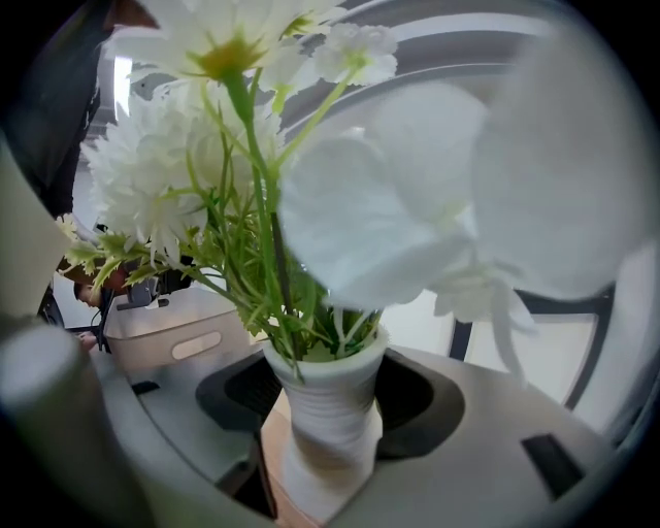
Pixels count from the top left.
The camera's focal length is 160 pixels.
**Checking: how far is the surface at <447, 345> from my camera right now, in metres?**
0.623 metres.

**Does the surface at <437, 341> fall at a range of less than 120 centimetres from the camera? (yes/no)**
Yes.

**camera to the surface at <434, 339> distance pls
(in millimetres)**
677 millimetres.

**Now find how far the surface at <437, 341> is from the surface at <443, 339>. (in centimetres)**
3.4 centimetres.

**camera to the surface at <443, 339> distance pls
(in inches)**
25.4 inches.

